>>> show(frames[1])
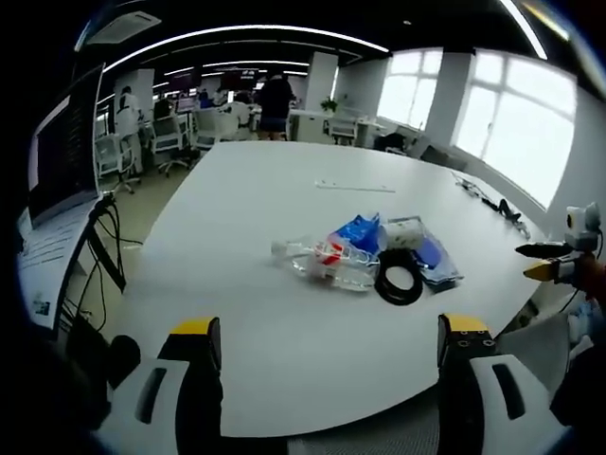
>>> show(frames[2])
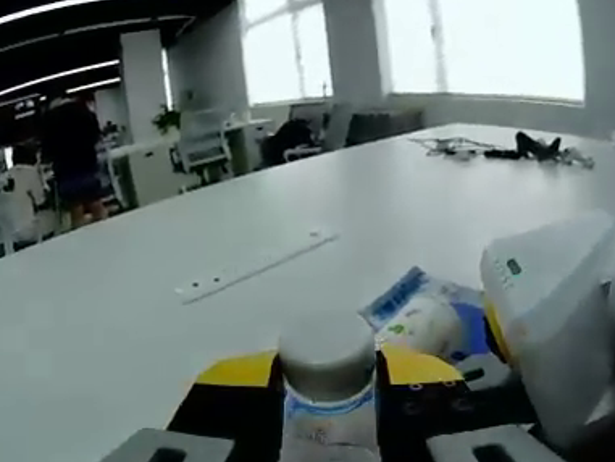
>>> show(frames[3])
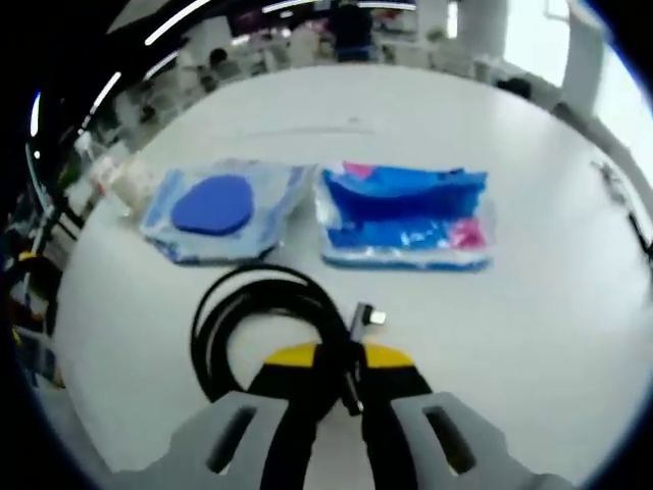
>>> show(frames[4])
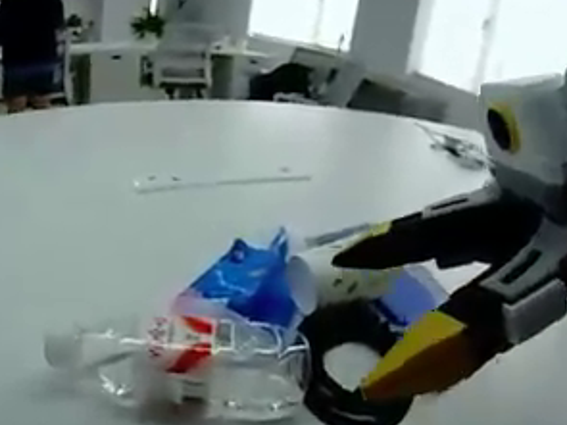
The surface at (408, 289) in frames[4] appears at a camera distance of 41.4 cm.
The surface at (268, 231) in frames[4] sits 49.4 cm from the camera.
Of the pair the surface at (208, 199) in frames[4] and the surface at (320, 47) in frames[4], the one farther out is the surface at (320, 47) in frames[4].
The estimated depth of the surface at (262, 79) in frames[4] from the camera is 282.3 cm.
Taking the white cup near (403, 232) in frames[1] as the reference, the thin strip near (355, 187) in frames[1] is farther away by 28.2 cm.
